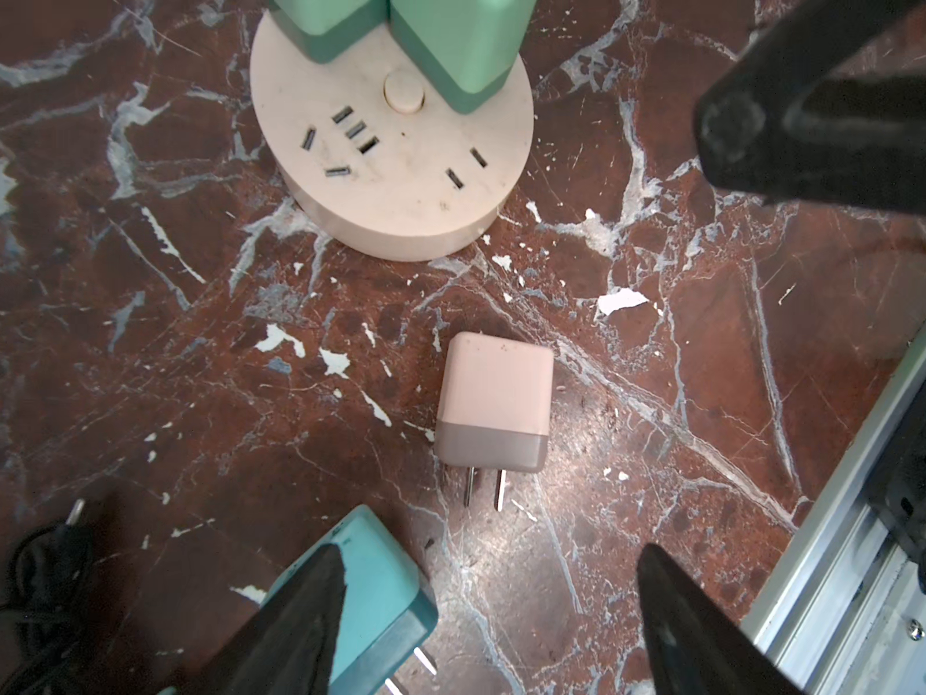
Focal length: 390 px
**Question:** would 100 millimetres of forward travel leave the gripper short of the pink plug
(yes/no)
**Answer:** no

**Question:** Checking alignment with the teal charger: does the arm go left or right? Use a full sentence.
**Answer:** The teal charger lies to the gripper's left.

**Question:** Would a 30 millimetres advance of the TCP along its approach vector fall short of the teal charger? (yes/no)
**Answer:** no

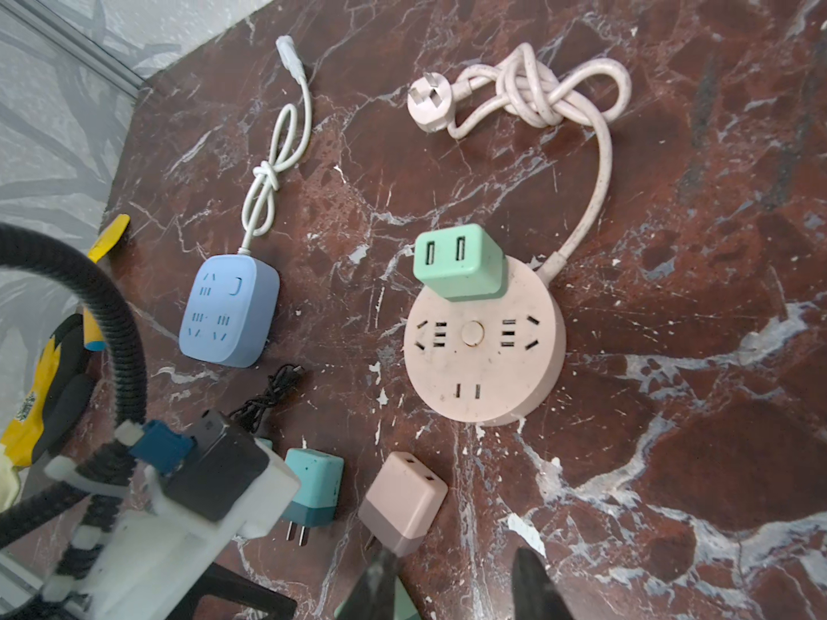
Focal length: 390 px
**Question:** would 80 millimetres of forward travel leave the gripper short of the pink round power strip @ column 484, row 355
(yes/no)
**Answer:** yes

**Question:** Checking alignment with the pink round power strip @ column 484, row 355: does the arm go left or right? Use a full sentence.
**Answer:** The pink round power strip @ column 484, row 355 lies to the gripper's right.

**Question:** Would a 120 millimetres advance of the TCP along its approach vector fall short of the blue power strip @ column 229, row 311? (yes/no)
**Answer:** yes

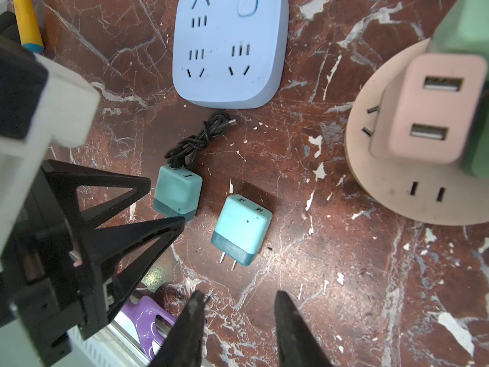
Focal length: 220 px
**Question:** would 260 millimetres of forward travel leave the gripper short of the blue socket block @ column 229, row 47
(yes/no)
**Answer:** no

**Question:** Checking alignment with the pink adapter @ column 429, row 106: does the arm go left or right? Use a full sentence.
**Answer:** The pink adapter @ column 429, row 106 lies to the gripper's right.

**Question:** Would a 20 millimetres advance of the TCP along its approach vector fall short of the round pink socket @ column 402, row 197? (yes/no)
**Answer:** yes

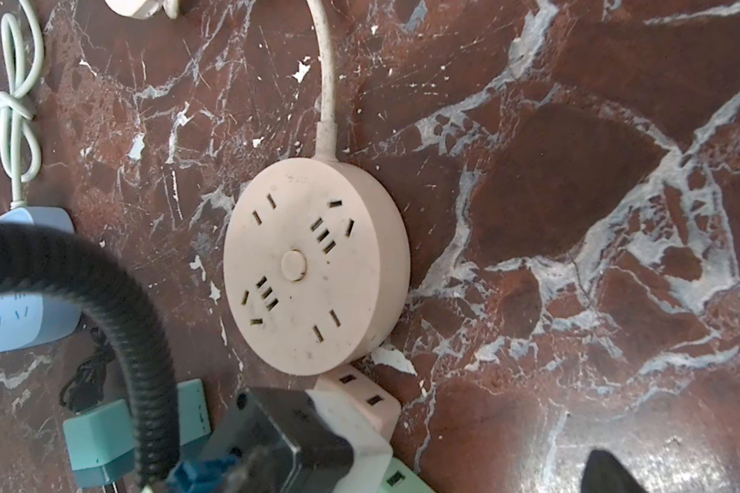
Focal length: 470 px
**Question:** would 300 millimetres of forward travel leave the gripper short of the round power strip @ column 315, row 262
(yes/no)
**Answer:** no

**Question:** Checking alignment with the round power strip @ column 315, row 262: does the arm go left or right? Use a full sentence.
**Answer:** The round power strip @ column 315, row 262 lies to the gripper's left.

